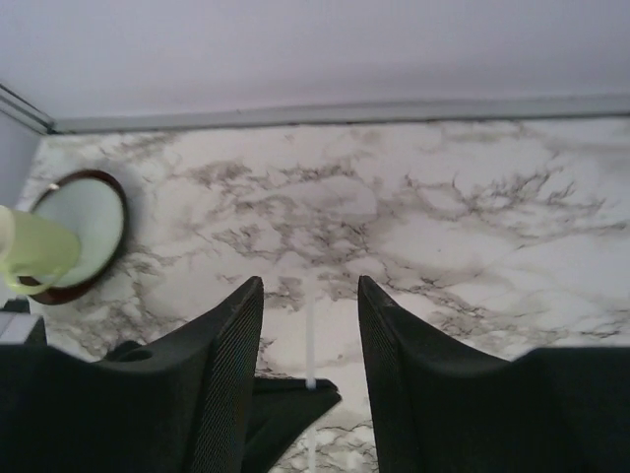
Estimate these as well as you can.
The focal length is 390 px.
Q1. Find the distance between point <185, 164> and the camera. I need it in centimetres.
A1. about 55.7 centimetres

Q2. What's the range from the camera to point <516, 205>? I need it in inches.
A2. about 15.8 inches

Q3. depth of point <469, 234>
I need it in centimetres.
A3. about 40.8 centimetres

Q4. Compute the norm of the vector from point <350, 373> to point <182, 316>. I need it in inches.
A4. about 8.8 inches

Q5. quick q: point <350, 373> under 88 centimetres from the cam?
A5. yes

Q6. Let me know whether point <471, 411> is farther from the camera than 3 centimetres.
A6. yes

